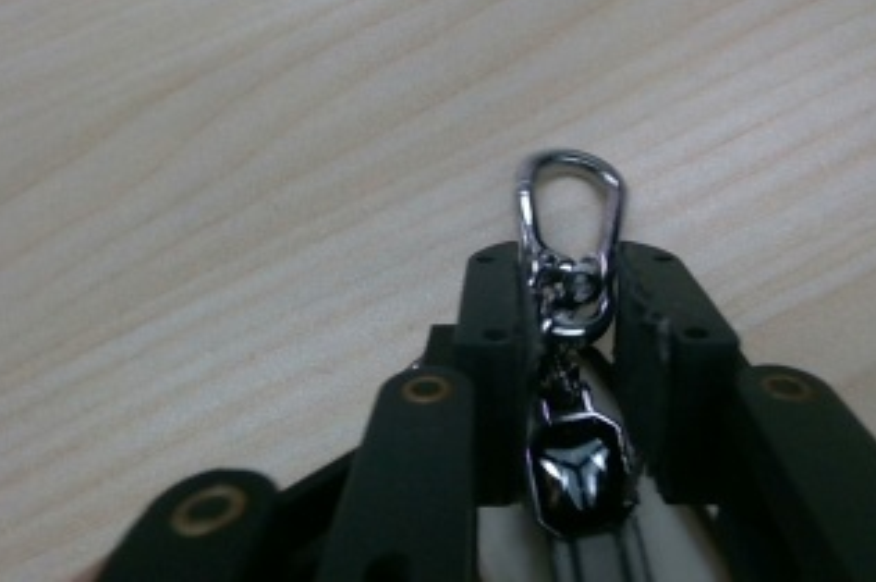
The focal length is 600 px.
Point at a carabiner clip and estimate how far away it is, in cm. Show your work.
Pixel: (572, 284)
Edges: (522, 248), (614, 248)
Apparent size = 614 - 522 = 92 px
Real size ≈ 1.6 cm
Distance from the camera = focal length × real size / apparent size = 600 × 1.6 / 92 = 10.4 cm
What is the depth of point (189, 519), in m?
0.055
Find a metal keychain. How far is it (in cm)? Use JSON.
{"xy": [580, 475], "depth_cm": 8.7}
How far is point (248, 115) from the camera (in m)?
0.137
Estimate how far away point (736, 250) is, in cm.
12.4
